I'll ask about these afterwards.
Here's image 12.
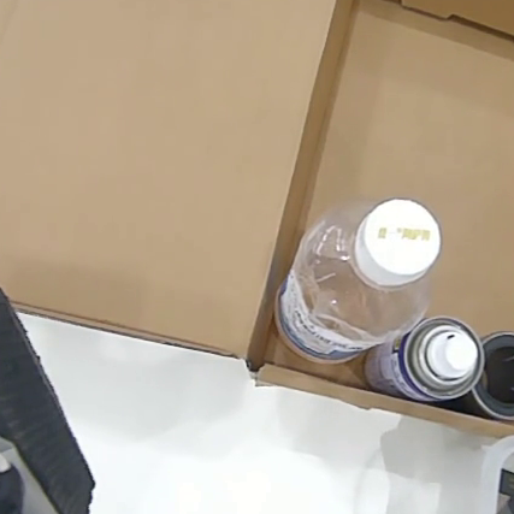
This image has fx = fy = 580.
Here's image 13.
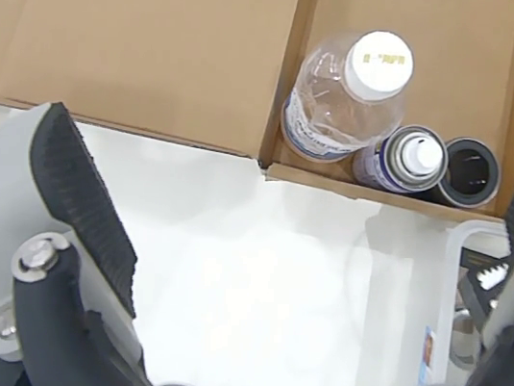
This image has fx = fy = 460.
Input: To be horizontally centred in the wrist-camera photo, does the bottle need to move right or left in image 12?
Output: left
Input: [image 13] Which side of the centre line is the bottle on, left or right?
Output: right
